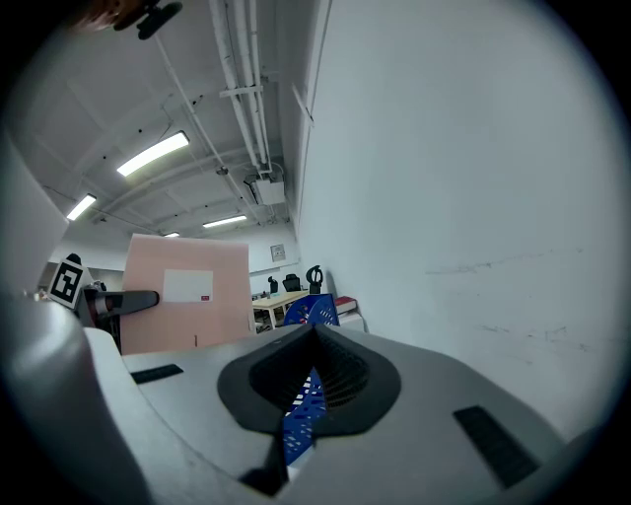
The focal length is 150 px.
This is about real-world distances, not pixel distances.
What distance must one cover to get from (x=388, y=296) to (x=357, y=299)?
13.08 inches

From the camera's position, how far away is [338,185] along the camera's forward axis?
30.17 inches

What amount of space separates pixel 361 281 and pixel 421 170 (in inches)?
22.22

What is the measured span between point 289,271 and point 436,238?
5.322m

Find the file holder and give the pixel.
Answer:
[301,404]

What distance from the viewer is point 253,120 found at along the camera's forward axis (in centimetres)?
126.4

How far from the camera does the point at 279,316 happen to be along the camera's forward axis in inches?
168.67

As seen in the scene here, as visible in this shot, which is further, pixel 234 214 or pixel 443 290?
pixel 234 214

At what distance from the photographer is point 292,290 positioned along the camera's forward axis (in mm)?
4629

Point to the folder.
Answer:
(186, 292)

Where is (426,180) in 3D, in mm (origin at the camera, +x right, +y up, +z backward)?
(251, 157, -264)

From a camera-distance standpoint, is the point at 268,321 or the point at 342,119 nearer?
the point at 342,119

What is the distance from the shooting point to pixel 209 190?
326.7cm

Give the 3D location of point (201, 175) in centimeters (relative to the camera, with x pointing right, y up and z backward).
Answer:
(-232.9, 158.1, -247.5)

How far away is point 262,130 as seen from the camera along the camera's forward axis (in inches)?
57.48

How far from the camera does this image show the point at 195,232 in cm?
464.7

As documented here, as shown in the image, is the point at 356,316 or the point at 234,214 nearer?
the point at 356,316

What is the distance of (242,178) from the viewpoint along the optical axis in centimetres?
295.6

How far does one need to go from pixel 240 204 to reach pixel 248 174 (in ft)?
5.584
